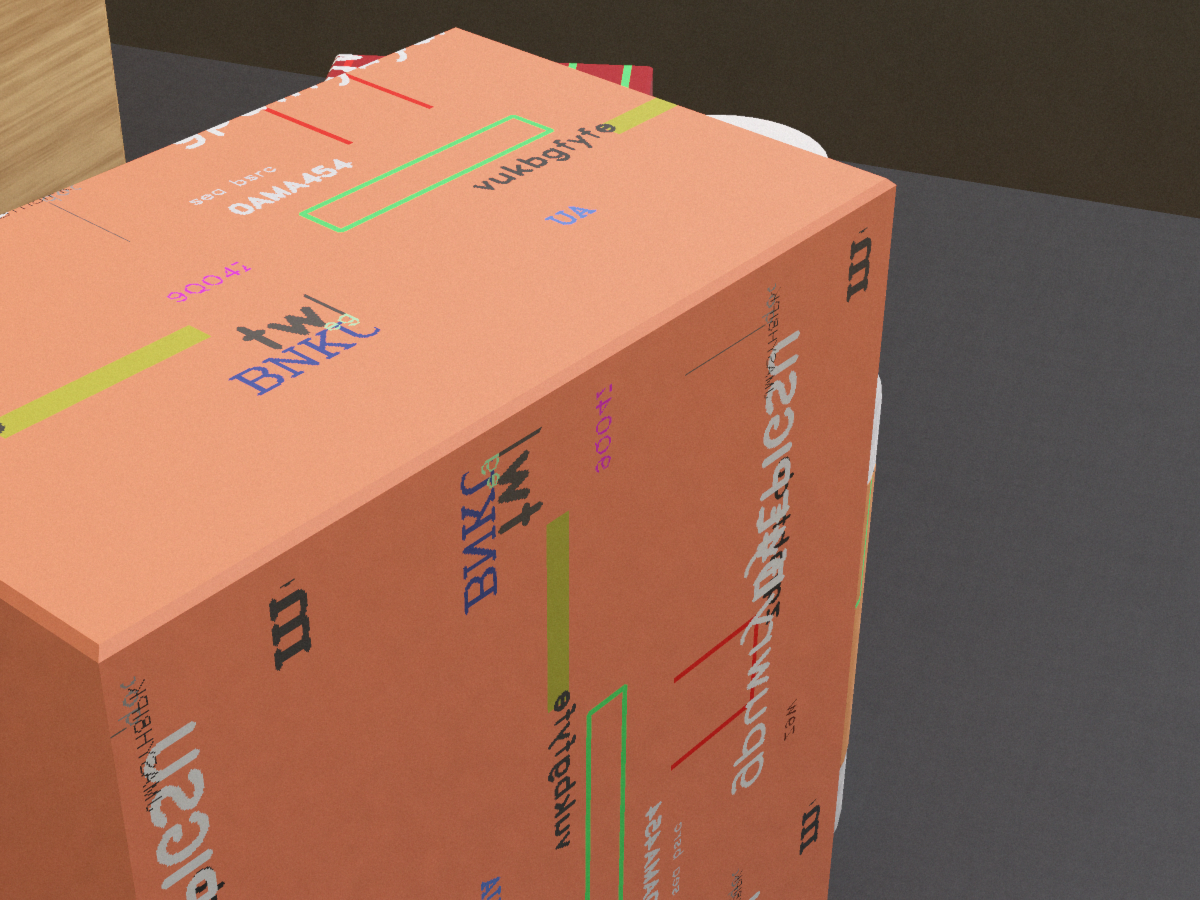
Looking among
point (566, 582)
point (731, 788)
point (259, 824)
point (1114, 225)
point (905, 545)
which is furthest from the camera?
point (1114, 225)

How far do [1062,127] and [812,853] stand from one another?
26.15 inches

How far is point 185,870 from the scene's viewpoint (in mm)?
164

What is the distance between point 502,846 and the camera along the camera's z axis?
200 millimetres

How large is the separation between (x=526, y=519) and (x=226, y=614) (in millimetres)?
35

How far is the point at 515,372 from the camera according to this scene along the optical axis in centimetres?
17.9

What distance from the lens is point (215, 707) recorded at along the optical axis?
159 mm

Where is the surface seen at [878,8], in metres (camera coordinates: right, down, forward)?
(0.118, -0.187, 0.875)

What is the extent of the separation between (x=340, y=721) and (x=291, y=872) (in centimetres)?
1.4

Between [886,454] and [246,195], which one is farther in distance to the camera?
[886,454]

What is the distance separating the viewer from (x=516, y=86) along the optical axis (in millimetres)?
230

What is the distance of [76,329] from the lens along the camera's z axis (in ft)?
0.606

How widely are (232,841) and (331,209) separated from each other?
6.7 centimetres

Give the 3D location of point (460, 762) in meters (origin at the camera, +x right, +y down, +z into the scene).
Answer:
(-0.013, 0.028, 0.189)

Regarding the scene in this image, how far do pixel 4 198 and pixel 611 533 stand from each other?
305mm

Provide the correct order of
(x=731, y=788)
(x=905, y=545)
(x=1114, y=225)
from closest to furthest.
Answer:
(x=731, y=788) < (x=905, y=545) < (x=1114, y=225)

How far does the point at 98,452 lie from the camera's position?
168mm

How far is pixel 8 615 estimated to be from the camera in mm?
154

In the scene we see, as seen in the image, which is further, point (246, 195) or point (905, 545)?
point (905, 545)

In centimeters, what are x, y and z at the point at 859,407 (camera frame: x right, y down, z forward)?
(2.8, -0.5, 22.4)

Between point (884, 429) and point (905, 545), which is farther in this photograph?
point (884, 429)

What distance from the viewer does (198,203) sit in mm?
206

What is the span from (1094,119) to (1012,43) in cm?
4.7
